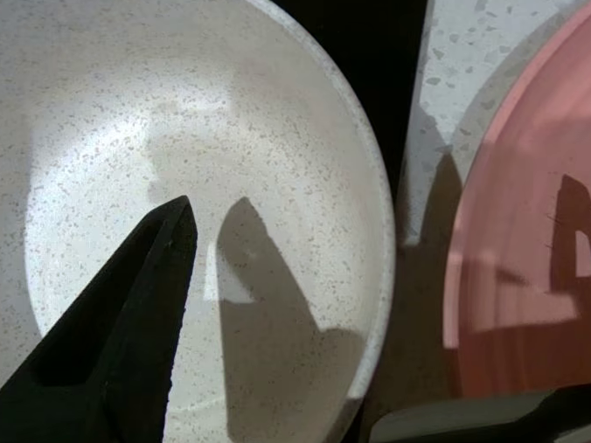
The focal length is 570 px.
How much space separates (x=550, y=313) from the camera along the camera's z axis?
0.463 ft

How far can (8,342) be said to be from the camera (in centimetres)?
15.7

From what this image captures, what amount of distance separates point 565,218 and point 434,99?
51mm

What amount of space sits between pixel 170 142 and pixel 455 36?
8.8cm

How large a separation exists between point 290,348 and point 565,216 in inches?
3.15

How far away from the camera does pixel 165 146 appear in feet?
0.536

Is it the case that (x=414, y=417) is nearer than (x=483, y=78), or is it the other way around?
(x=414, y=417)

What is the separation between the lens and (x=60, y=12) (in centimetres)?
13.3

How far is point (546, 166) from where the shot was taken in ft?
0.474

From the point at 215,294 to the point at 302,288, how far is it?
0.025m

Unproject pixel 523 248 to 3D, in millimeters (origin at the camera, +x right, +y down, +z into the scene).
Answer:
(58, 7, 141)

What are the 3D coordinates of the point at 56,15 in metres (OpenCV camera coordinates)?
(-0.053, -0.046, 0.134)

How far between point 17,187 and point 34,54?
1.51 inches

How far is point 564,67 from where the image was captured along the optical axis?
0.141 m

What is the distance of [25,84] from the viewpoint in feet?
0.487

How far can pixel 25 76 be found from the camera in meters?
0.147

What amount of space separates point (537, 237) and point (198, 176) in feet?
0.302

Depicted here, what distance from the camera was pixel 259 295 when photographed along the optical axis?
0.513ft

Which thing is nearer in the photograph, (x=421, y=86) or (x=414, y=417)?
(x=414, y=417)

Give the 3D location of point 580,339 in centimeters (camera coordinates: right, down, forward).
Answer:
(7.4, 3.1, 14.0)
